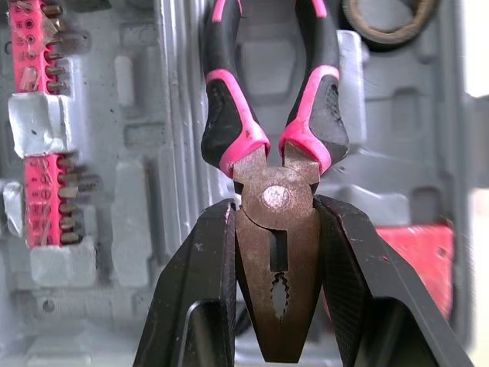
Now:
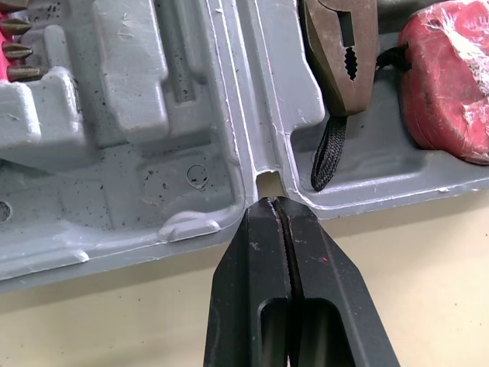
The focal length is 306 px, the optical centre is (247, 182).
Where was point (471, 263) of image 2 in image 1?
out of view
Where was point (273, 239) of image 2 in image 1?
on the gripper
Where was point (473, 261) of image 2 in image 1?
out of view
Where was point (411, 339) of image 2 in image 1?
out of view
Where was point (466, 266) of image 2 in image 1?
out of view
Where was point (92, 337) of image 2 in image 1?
out of view
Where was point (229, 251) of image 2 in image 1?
on the gripper
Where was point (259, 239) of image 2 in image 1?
on the gripper
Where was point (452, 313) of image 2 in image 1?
out of view
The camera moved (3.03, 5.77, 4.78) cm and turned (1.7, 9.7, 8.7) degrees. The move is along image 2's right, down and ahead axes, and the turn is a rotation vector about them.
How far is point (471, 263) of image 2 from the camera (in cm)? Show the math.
In image 1: out of view, so can't triangulate
Depth by eye ≈ 11.6 cm
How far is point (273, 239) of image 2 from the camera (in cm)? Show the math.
In image 1: it moves with the camera, so can't triangulate
Depth by eye ≈ 7.0 cm
